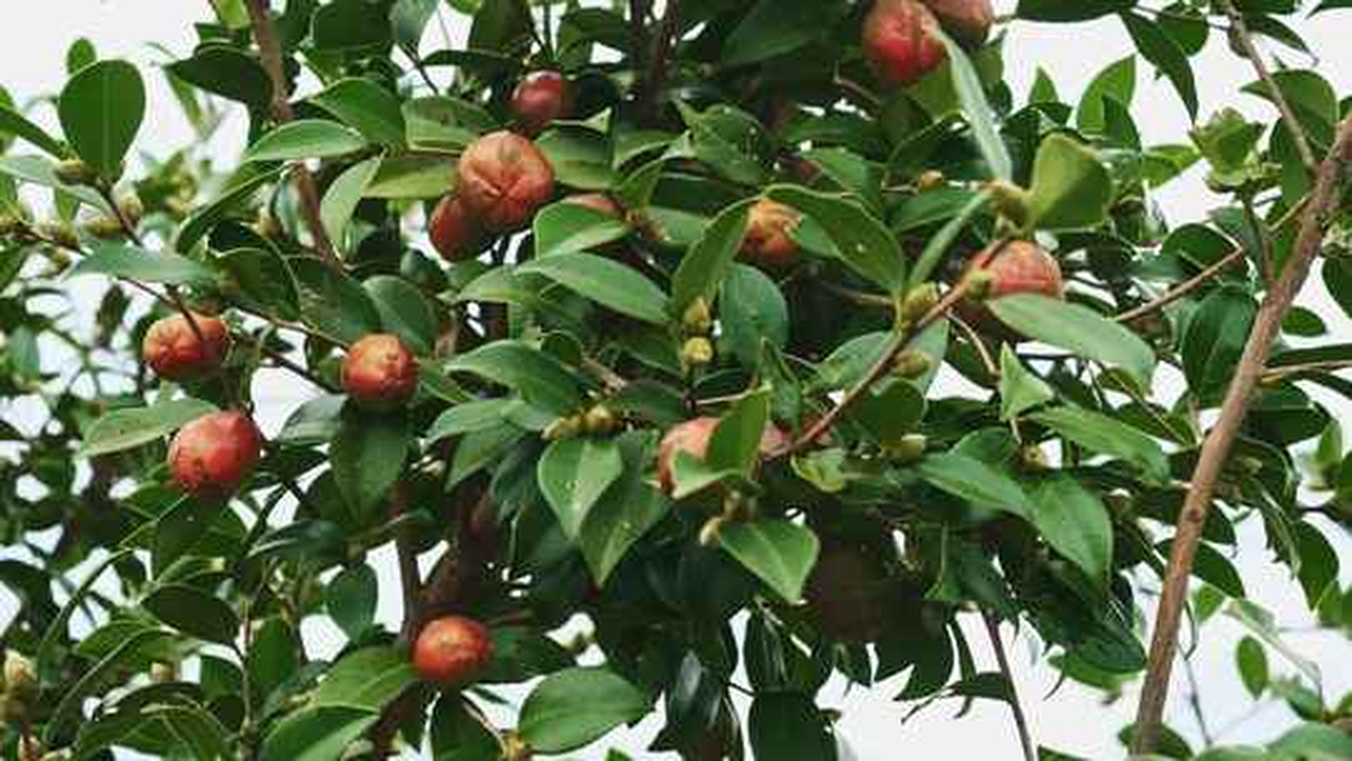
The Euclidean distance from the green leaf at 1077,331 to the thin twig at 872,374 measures 0.09 m.
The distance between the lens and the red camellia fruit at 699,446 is 1.46 m.
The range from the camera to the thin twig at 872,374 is 1.40 m.
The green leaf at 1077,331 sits 1.38 m from the camera.
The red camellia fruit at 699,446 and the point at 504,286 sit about 0.19 m from each other.
